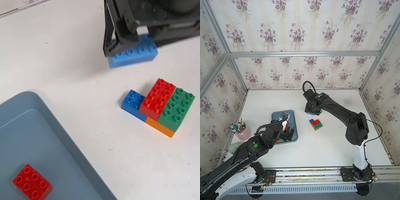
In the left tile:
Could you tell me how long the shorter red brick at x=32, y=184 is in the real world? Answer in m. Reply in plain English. It measures roughly 0.051 metres.
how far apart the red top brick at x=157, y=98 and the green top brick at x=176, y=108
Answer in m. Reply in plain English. About 0.032 metres.
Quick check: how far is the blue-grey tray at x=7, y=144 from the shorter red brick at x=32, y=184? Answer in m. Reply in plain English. Roughly 0.092 metres.
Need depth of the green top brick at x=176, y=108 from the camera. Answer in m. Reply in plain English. Close to 0.329 metres.
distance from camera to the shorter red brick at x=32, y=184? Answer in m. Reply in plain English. It's roughly 0.298 metres from the lens.
